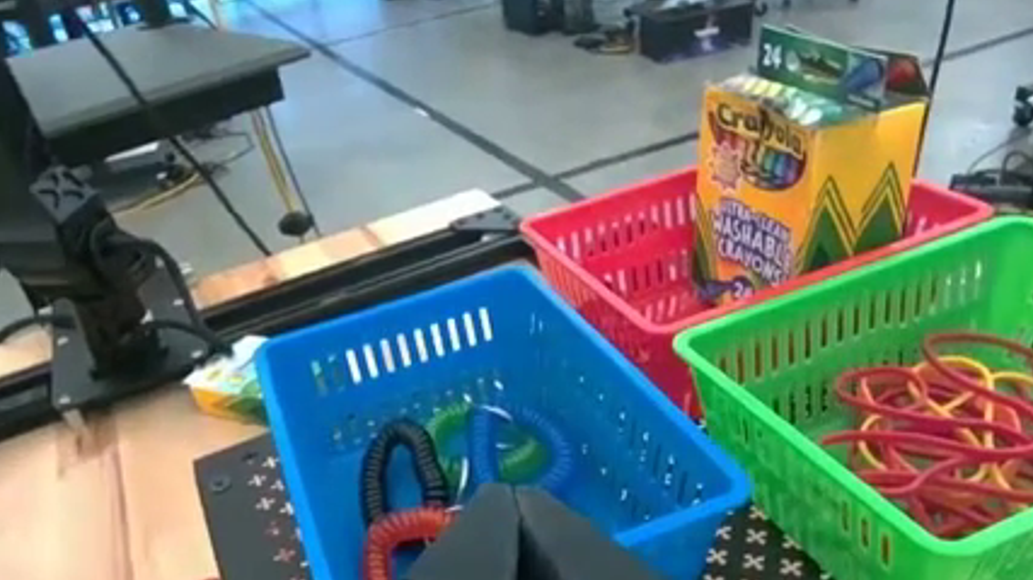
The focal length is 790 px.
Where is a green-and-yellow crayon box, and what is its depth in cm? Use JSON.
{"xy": [811, 122], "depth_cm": 27.1}
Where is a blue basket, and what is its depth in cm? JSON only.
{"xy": [485, 341], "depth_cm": 32.3}
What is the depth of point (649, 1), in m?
4.46
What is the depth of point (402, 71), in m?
4.67
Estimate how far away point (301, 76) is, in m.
4.92
